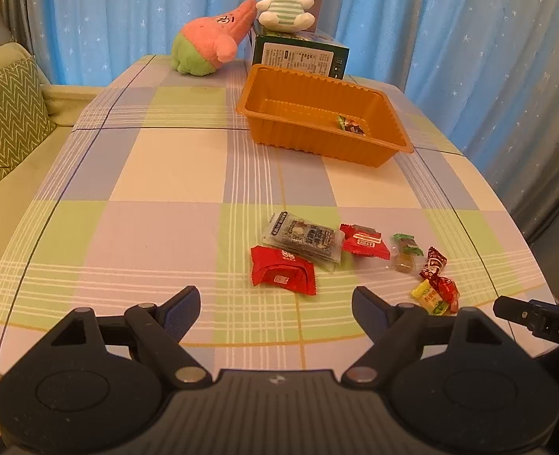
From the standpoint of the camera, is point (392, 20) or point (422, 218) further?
point (392, 20)

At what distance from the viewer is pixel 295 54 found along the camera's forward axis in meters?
0.534

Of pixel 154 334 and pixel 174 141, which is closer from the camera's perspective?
pixel 154 334

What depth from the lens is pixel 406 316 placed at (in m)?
0.090

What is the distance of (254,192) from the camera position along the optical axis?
370 mm

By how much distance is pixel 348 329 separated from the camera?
26.6cm

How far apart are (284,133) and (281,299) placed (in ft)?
0.804

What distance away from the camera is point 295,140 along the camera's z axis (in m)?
0.423

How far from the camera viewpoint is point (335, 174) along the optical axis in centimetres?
42.5

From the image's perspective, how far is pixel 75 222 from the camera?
11.24 inches

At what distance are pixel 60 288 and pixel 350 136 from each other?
40.4 centimetres

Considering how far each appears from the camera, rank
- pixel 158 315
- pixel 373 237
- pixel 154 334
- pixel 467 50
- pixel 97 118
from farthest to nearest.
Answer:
pixel 467 50, pixel 97 118, pixel 373 237, pixel 158 315, pixel 154 334

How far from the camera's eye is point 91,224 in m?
0.290

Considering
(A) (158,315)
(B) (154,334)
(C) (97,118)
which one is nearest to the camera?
(B) (154,334)

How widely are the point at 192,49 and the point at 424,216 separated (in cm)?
56.8

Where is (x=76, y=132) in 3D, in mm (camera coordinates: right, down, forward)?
(-349, -161, 395)

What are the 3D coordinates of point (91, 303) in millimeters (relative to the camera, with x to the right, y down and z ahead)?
(-179, 74, 232)

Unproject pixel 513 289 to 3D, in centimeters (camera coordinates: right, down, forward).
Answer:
(35.1, 9.6, 32.8)

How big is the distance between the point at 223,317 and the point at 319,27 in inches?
32.40

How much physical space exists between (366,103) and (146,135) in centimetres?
41.8

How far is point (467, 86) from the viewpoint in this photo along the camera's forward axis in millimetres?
760

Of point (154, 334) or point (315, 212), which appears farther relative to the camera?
point (315, 212)

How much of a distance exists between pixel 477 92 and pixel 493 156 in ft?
1.073
